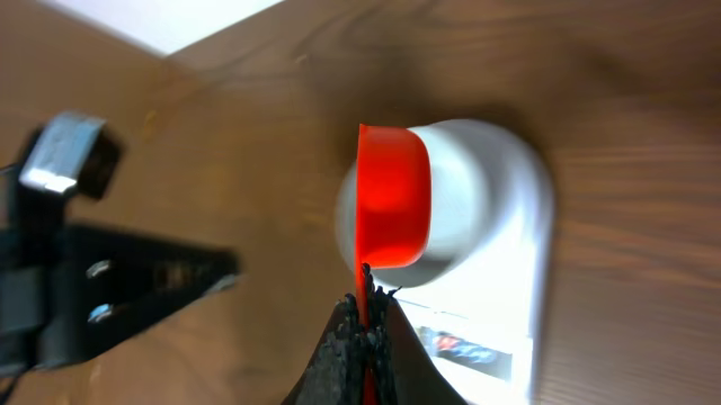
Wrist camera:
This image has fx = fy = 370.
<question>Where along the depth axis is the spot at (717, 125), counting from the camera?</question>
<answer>9.0 inches</answer>
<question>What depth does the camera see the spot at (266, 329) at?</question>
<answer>18.3 inches</answer>
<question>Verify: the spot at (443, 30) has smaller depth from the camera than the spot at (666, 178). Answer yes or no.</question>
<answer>no</answer>
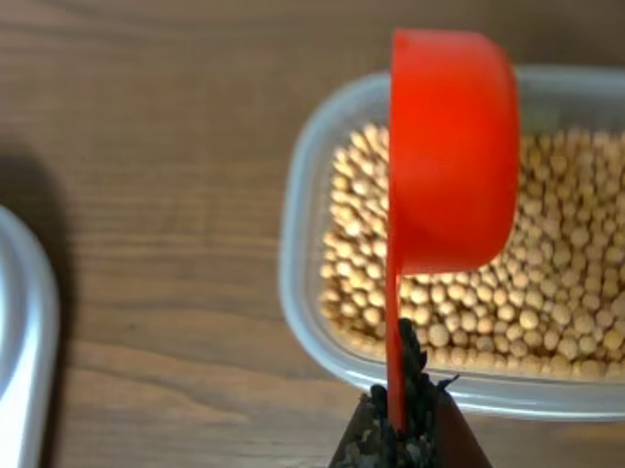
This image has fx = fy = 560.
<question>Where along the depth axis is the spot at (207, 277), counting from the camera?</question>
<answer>11.3 inches</answer>
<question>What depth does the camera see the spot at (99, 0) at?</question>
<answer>13.6 inches</answer>
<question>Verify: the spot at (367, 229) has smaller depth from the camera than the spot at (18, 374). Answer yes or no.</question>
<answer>yes</answer>
